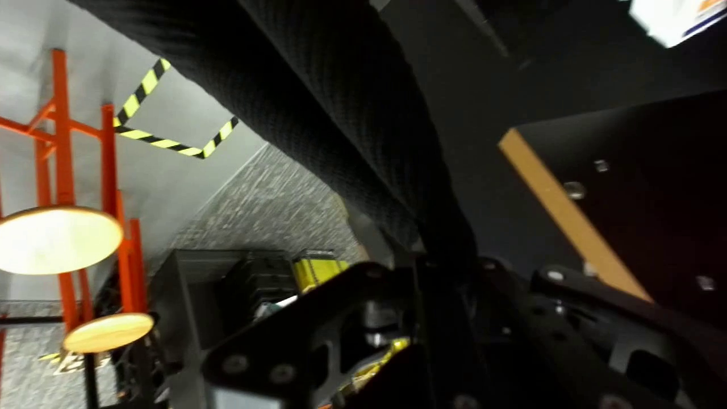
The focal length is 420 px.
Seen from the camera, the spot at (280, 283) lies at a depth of 3.39 meters.
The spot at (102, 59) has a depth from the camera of 1.57 meters.
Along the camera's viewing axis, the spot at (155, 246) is 2.74 meters out.
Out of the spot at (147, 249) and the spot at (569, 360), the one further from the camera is the spot at (147, 249).
